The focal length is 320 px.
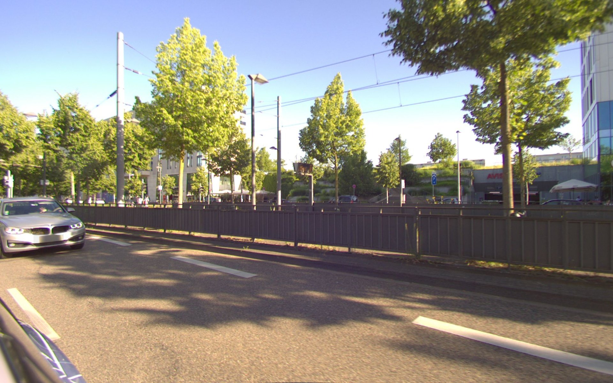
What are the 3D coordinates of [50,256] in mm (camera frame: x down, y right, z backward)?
(1683, -6549, -8297)

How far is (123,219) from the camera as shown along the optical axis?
1275 cm

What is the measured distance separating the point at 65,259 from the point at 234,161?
19.2 metres

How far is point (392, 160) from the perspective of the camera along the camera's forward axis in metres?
30.8

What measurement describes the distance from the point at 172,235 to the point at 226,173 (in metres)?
17.3

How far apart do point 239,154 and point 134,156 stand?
1892 cm

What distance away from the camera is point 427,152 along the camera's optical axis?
5607 centimetres

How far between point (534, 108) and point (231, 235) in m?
14.5

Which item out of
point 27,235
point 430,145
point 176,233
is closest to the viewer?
point 27,235

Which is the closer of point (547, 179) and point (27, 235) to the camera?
point (27, 235)

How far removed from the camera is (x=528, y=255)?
485 centimetres

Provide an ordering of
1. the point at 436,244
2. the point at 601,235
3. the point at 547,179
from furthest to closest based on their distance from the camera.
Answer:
the point at 547,179 → the point at 436,244 → the point at 601,235

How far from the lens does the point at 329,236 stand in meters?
7.00

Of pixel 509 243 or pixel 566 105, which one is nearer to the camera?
pixel 509 243

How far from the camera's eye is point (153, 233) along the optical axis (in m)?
11.1

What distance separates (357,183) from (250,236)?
37386 millimetres

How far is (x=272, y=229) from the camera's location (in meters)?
7.94

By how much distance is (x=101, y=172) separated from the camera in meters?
45.8

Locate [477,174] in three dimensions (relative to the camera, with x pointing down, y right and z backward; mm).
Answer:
(-2388, 26887, -48750)

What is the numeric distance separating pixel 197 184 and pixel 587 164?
174 feet

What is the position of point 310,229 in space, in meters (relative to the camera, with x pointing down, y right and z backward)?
(0.88, 0.20, -7.33)

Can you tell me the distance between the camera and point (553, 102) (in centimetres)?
1321

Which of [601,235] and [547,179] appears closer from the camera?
[601,235]
